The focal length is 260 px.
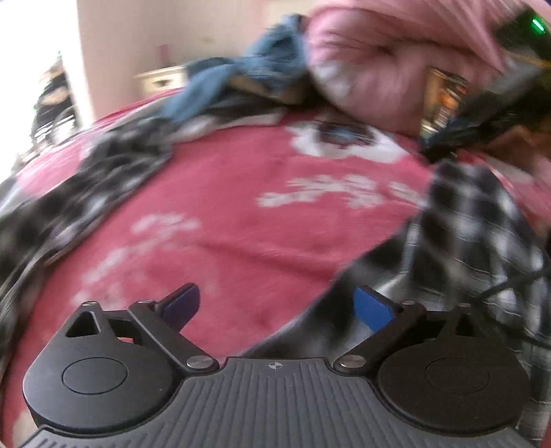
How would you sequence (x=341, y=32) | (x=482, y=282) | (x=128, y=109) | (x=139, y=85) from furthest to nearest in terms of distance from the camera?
(x=139, y=85), (x=128, y=109), (x=341, y=32), (x=482, y=282)

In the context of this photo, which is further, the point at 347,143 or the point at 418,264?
the point at 347,143

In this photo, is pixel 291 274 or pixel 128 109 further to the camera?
pixel 128 109

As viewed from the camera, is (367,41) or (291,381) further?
(367,41)

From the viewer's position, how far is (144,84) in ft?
4.128

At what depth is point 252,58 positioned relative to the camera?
0.409 meters

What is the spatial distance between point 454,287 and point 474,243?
60 millimetres

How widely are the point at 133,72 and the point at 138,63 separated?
74mm

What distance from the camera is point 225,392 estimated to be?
1.91 inches

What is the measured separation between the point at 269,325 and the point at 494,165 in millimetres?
411

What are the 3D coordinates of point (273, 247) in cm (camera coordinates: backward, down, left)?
(-19.2, 1.4, 0.2)

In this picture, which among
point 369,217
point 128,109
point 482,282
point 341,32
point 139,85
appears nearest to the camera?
point 482,282

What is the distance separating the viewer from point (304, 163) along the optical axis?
29.6 centimetres

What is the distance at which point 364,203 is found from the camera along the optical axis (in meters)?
0.231

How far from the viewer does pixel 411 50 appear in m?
0.292

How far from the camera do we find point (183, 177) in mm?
291

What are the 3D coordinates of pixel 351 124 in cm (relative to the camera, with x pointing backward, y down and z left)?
(-39.5, -17.4, -12.4)

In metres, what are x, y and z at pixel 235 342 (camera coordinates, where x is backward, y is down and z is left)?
(-0.140, 0.067, 0.024)

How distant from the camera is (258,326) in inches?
5.81

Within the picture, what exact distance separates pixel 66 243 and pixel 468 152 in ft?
1.819

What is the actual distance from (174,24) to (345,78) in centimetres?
171.1

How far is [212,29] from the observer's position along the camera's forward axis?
3.981 feet

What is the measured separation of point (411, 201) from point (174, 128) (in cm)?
37.7
